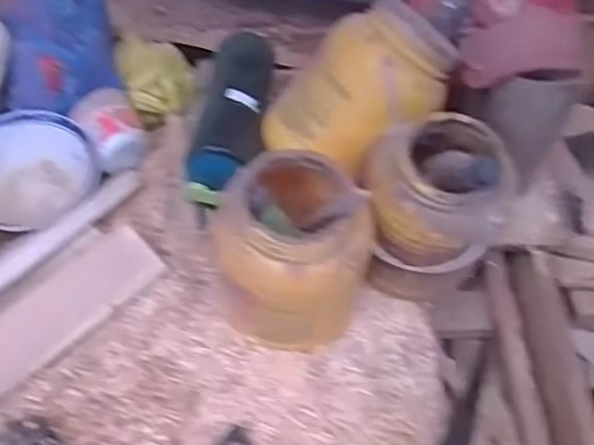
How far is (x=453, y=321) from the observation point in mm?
1146

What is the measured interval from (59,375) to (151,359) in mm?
104

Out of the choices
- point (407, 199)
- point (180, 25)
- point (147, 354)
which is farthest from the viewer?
point (180, 25)

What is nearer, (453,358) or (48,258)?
(48,258)

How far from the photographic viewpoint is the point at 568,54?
2.332 ft

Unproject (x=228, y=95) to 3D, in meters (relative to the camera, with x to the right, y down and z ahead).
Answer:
(-0.086, -0.159, 0.805)

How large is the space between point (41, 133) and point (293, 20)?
0.46 metres

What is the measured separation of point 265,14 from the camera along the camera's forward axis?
1068mm

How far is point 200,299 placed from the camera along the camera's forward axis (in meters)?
0.75

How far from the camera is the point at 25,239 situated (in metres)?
0.74

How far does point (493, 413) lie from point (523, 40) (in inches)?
26.80

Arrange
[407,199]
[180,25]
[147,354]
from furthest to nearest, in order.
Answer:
[180,25] → [147,354] → [407,199]

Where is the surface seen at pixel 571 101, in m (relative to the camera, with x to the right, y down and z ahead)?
(0.302, -0.133, 0.727)

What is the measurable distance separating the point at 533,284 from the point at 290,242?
1.351ft

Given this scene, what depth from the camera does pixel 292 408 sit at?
0.71m

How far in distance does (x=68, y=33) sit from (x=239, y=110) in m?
0.25

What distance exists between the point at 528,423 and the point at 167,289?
447mm

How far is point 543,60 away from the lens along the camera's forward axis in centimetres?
71.1

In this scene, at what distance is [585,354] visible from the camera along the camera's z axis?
3.652 feet

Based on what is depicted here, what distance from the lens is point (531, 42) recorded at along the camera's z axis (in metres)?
0.72

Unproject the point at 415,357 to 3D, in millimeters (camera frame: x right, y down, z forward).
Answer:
(138, 159, 764)

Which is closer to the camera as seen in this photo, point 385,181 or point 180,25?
point 385,181

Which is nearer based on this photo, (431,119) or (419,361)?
(431,119)
